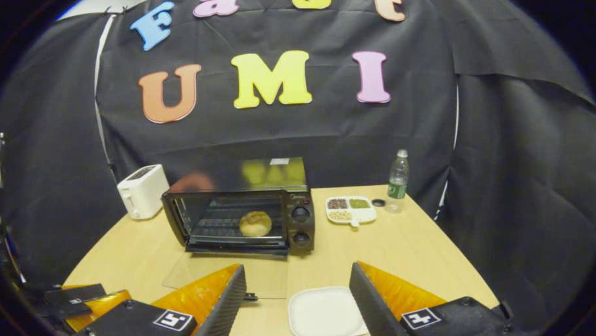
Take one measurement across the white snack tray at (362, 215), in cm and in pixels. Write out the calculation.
True size ≈ 15.5 cm
Edges: (325, 211), (375, 211)
Size in the image = 375 - 325 = 50 px
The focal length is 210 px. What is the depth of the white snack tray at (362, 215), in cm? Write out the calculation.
Distance = focal length * true size / size in the image = 210 * 15.5 / 50 = 65.1 cm
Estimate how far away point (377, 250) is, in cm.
48.1
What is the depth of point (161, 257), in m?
0.451
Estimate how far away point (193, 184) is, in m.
0.463
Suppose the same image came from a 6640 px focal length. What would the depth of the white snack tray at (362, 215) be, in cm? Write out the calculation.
Distance = focal length * true size / size in the image = 6640 * 15.5 / 50 = 2058.4 cm
